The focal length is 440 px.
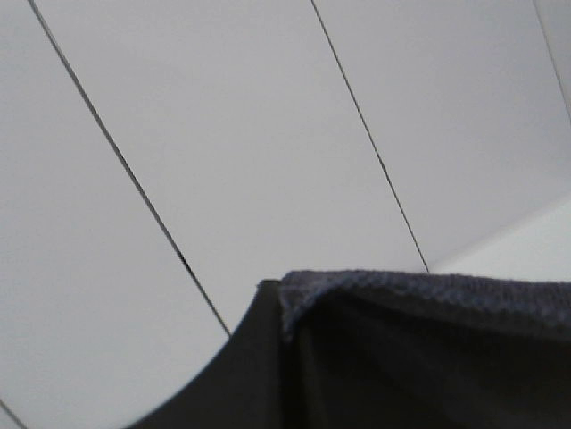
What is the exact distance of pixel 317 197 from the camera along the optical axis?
791mm

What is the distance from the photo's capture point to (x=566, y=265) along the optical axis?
68.0 cm

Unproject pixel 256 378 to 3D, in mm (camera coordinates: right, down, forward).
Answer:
(-4, 30, 72)

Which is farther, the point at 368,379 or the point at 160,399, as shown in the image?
the point at 160,399

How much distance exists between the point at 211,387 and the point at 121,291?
0.709 m

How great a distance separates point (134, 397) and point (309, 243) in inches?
15.83

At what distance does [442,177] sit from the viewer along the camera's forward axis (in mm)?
856

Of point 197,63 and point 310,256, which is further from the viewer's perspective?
point 310,256

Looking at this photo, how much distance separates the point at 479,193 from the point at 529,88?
0.721ft

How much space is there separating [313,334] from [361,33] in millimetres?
741

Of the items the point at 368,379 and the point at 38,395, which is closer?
the point at 368,379

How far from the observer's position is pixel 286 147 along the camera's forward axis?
0.755 meters

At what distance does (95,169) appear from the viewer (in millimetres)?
669

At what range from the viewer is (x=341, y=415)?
6.1cm

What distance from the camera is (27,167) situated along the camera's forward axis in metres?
0.641

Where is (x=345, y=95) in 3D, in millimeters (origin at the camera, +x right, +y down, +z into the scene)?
(108, -173, 766)

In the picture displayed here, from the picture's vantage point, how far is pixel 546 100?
87.5 cm

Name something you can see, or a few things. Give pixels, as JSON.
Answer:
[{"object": "towel", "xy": [428, 308]}]
